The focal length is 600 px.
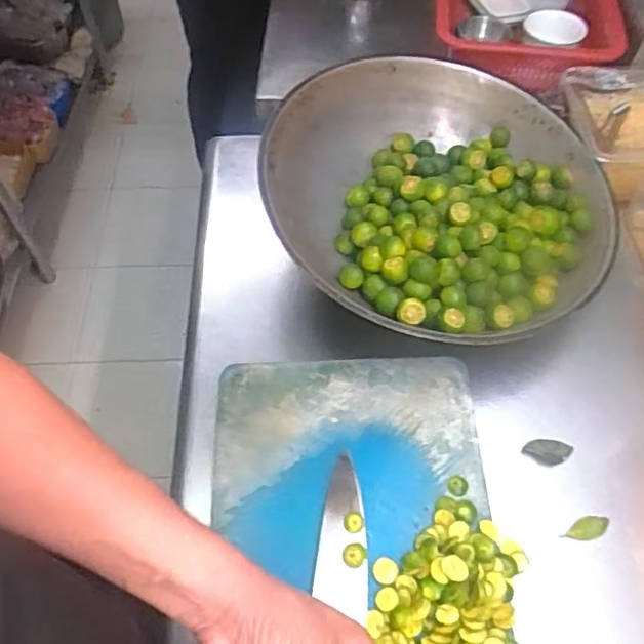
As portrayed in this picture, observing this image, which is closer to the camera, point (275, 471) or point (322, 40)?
point (275, 471)

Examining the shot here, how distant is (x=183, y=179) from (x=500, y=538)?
1.496 metres

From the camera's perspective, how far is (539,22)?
802 millimetres

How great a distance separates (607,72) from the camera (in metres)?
0.693

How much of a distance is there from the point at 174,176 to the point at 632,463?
152.1cm

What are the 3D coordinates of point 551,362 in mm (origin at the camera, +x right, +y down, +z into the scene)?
(230, 41, 607)

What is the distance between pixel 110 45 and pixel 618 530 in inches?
85.38

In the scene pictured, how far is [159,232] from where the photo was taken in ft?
5.453

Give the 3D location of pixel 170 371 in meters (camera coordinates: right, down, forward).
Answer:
(-0.360, 0.118, 1.436)

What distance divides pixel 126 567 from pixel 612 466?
425 mm

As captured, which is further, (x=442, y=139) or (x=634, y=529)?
(x=442, y=139)

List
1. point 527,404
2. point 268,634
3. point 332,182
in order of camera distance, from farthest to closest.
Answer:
point 332,182 > point 527,404 > point 268,634

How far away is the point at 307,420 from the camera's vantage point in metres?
0.559

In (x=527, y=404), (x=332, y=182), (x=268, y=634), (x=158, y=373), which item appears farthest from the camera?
(x=158, y=373)

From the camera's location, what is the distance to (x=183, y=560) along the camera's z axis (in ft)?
1.163

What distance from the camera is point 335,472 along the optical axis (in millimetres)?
532

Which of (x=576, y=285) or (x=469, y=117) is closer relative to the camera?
(x=576, y=285)

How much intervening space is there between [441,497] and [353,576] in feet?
0.336

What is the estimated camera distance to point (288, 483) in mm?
528

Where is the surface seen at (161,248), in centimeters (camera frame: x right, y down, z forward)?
(-43.2, -19.7, 162.5)

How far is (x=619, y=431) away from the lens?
0.564 metres

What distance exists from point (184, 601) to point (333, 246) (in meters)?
0.396

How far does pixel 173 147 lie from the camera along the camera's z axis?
6.066 feet
